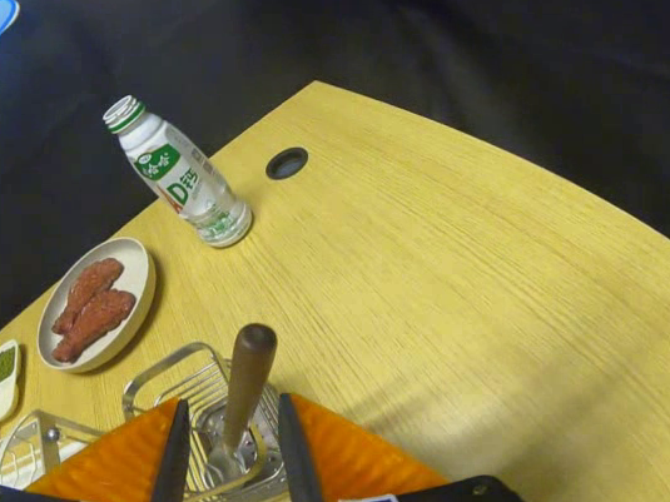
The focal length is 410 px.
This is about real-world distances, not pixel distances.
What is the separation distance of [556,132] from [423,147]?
341 mm

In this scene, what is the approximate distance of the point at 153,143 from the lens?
13.29 inches

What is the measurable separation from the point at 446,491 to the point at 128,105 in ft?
1.261

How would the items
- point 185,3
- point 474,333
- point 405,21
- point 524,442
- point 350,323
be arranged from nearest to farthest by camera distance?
point 524,442 → point 474,333 → point 350,323 → point 185,3 → point 405,21

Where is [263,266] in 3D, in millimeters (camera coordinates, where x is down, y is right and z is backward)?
(17, -71, -406)

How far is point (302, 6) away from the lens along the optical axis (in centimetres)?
57.0

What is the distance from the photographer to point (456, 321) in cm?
28.3

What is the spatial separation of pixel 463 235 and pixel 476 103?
486mm

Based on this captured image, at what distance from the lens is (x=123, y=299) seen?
1.424 feet

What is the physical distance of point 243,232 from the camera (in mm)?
444

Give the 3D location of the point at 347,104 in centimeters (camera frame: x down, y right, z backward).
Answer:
(-24.3, 2.7, -56.8)

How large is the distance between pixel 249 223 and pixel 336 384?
24.2cm

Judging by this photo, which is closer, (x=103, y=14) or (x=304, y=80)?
(x=103, y=14)

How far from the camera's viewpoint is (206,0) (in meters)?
0.490

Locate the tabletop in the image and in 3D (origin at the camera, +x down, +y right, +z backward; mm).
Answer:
(485, 312), at (49, 109, -277)

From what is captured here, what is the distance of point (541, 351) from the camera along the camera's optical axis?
23.9cm

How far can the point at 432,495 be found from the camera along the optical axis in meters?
0.077

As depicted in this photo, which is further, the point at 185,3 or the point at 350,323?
the point at 185,3
